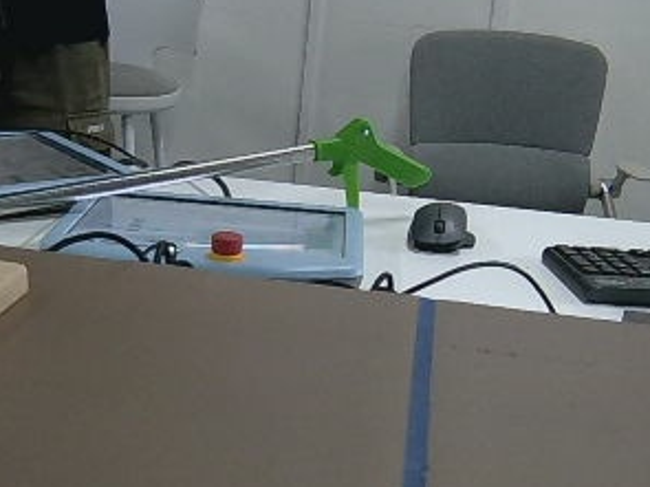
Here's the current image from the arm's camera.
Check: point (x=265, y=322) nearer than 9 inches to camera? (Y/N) N
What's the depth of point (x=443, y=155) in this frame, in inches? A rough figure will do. I'd estimate 92 inches.
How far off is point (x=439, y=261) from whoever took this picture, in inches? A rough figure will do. Roughly 42 inches.
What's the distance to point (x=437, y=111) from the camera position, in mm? About 2351 millimeters.
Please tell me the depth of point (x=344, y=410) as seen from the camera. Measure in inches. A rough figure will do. Point (x=344, y=410) sits about 19 inches away.
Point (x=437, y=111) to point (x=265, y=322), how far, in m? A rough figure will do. approx 1.82 meters
